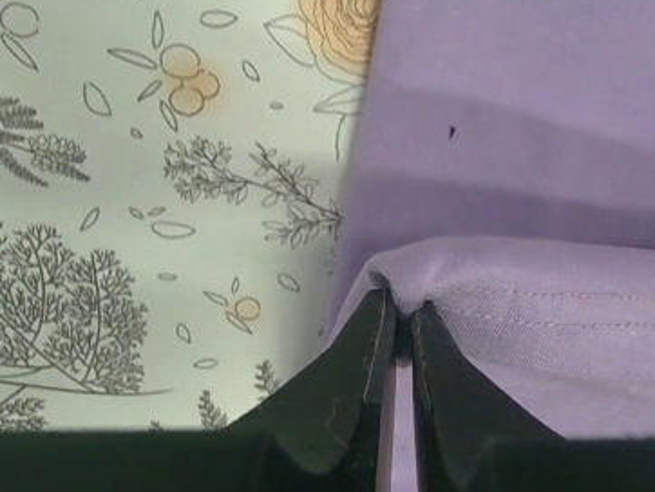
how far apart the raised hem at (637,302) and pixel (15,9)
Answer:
The direct distance between the raised hem at (637,302) and pixel (15,9) works out to 16.5cm.
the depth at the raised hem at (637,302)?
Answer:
Relative to the camera, the raised hem at (637,302) sits at a depth of 17.2cm.
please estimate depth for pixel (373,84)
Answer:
In this image, the depth of pixel (373,84) is roughly 18.7cm.
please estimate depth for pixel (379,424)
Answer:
As far as I can tell, pixel (379,424) is 8.2cm from the camera.
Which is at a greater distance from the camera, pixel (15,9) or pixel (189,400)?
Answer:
Of the pair pixel (15,9) and pixel (189,400), the one farther out is pixel (189,400).
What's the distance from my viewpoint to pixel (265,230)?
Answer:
The camera sees pixel (265,230) at a depth of 20.1cm.
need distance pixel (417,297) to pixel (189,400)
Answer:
From pixel (417,297) to pixel (189,400) it is 9.9cm.
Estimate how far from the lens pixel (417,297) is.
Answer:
In camera coordinates, pixel (417,297) has a depth of 14.9cm.
